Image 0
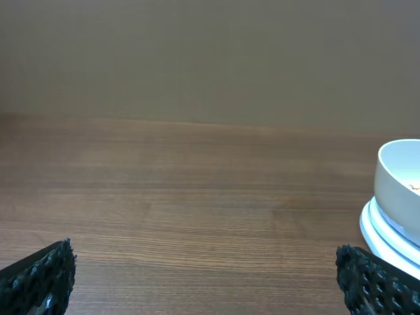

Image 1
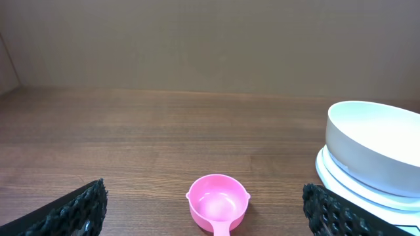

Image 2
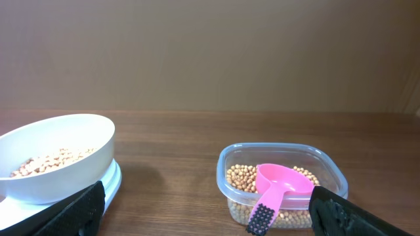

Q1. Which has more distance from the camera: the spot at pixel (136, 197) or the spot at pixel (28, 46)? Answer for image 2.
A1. The spot at pixel (28, 46)

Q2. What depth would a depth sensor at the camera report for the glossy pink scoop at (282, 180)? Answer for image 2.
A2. Roughly 31.3 cm

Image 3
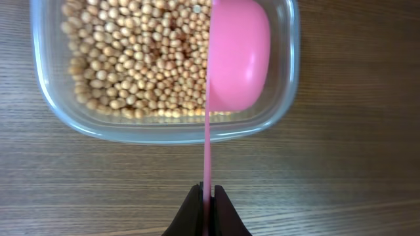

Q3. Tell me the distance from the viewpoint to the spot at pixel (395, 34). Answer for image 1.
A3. Roughly 54.3 cm

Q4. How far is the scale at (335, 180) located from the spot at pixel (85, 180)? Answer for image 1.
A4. Roughly 36.9 cm

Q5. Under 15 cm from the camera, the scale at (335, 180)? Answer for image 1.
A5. No

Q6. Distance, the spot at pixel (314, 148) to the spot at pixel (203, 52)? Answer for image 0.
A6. Roughly 28.3 cm

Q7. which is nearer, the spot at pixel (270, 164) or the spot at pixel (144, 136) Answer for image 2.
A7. The spot at pixel (270, 164)

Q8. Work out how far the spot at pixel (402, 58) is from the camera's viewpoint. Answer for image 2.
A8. Roughly 54.3 cm

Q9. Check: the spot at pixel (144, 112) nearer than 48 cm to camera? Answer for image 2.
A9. No

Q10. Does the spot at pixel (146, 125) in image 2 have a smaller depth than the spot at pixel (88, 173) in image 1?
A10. No

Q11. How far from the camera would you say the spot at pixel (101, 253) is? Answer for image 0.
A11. Roughly 30.4 cm

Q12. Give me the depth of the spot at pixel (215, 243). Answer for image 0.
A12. Roughly 32.4 cm

